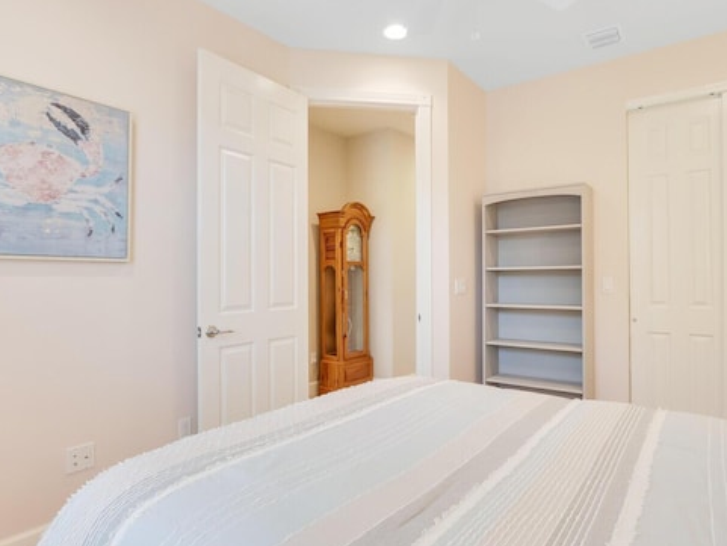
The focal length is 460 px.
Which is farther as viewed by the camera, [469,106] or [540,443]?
[469,106]

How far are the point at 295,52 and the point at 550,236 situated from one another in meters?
2.18

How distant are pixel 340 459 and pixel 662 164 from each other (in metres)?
2.86

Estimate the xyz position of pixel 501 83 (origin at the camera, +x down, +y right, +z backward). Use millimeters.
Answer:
(-1448, 1060, -3435)

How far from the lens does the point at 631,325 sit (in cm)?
293

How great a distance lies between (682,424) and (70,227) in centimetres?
245

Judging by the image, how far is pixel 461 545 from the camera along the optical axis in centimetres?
78

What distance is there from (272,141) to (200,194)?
0.58m

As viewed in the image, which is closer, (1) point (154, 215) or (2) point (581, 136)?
(1) point (154, 215)

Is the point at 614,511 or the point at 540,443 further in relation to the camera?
the point at 540,443

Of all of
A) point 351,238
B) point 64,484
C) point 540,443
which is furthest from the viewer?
point 351,238

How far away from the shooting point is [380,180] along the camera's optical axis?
474 centimetres

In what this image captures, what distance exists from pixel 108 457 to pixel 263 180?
1.57 m

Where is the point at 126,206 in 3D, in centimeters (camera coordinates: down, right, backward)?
(-31, -110, -224)

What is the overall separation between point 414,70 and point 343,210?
5.16 ft

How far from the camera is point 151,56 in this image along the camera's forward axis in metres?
2.36

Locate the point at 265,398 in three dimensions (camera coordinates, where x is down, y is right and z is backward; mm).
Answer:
(712, -548, -2664)

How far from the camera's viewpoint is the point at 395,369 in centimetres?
463

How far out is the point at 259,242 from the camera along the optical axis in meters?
2.66

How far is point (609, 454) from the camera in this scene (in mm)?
1163

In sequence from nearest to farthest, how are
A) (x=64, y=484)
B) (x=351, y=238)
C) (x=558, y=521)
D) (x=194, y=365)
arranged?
(x=558, y=521), (x=64, y=484), (x=194, y=365), (x=351, y=238)

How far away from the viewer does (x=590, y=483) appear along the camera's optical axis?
1.01m

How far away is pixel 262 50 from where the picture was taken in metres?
2.87
